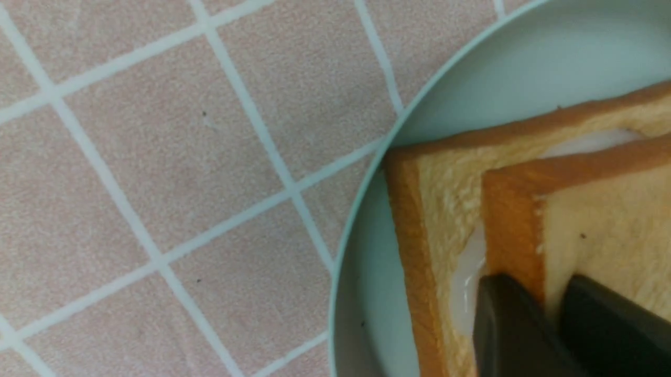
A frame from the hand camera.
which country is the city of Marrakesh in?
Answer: Morocco
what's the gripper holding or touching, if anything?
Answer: The dark fingers are right at the upper bread slice and appear to be gripping it.
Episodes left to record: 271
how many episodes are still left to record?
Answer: There are 271 episodes left to record.
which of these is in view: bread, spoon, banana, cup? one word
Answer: Bread
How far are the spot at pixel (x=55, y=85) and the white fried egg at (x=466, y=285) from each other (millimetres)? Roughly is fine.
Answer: About 119 mm, straight-line.
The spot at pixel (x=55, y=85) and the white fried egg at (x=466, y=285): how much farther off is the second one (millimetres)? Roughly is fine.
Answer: Roughly 27 mm.
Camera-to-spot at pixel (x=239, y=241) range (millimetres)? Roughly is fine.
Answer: Looks like 135 mm.
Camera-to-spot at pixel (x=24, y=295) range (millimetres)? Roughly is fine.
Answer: The spot at pixel (x=24, y=295) sits about 119 mm away.
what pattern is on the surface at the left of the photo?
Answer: It has a grid of pale lines over a speckled pinkish-brown background, like tiles.
